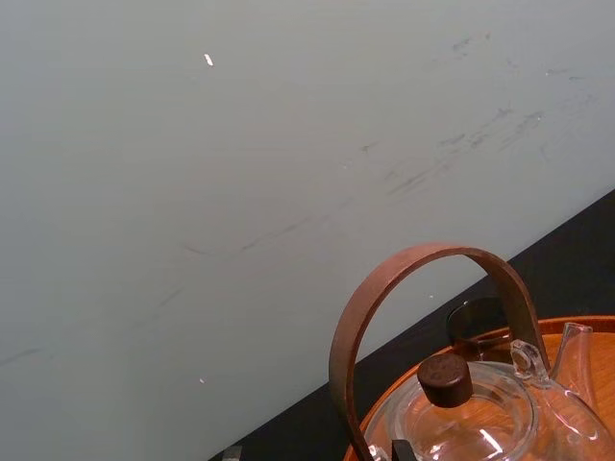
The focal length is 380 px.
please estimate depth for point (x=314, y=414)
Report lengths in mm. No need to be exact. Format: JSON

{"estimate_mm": 379}

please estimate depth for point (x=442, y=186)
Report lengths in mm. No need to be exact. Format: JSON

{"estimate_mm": 427}

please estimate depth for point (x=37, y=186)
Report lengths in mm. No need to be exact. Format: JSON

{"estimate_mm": 302}

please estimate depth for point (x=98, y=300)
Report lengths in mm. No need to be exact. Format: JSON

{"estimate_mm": 332}

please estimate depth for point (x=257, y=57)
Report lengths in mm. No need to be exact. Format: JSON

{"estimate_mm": 336}

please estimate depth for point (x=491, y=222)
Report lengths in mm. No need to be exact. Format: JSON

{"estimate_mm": 460}

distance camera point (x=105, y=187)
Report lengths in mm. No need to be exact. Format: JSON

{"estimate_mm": 318}

